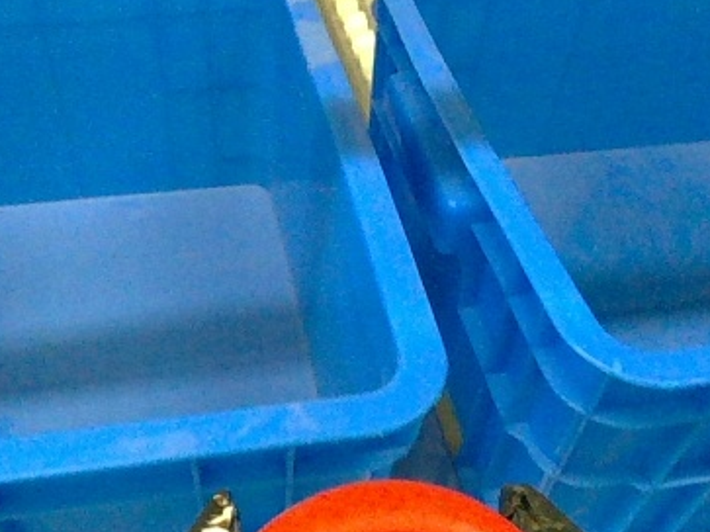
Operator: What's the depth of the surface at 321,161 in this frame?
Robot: approximately 36.0 cm
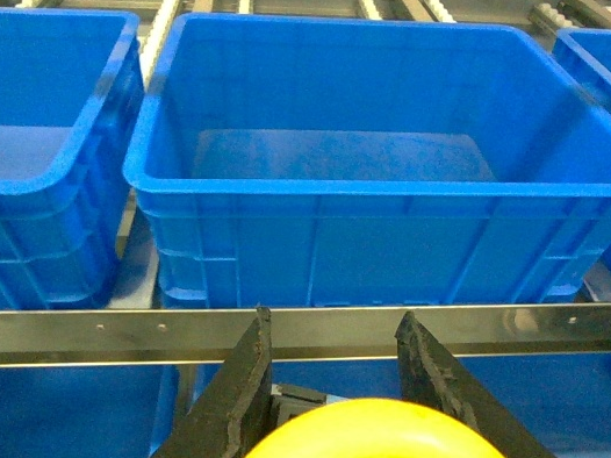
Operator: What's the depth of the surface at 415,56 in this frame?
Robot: approximately 58.9 cm
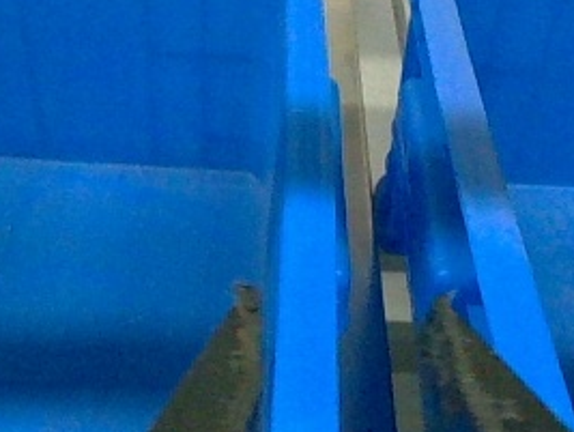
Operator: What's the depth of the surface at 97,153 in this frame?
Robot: approximately 48.1 cm
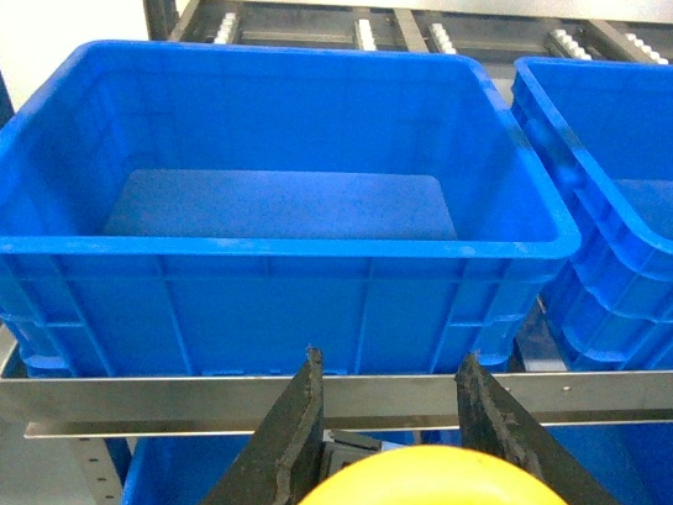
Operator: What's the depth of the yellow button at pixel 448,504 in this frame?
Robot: approximately 6.5 cm
